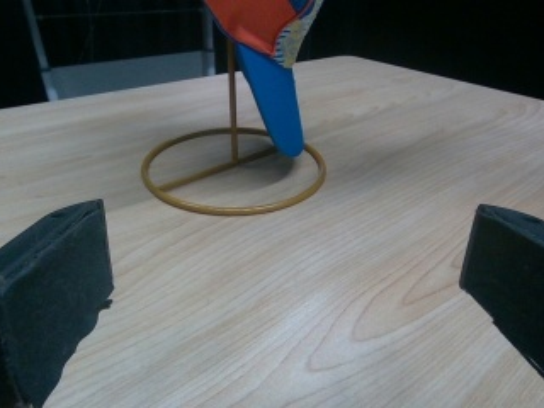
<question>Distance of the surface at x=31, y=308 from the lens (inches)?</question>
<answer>2.3 inches</answer>
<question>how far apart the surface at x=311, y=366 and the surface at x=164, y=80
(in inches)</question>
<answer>72.4 inches</answer>
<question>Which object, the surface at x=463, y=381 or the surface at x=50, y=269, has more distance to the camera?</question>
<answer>the surface at x=463, y=381</answer>
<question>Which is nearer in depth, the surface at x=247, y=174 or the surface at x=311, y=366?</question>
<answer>the surface at x=311, y=366</answer>
